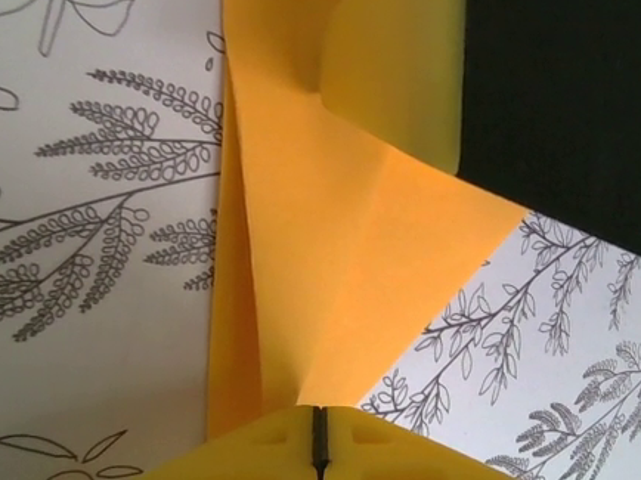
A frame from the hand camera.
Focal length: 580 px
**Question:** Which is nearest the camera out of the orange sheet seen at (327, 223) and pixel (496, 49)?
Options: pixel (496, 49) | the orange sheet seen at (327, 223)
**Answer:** pixel (496, 49)

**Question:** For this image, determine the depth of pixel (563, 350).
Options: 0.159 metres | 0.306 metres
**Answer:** 0.159 metres

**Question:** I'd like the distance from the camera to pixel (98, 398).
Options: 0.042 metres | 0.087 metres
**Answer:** 0.087 metres

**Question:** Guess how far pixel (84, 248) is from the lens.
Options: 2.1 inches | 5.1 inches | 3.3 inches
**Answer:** 3.3 inches

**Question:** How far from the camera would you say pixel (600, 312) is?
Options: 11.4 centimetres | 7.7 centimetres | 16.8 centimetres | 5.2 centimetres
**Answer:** 16.8 centimetres

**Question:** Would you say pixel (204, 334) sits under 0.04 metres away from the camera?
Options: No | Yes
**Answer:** No

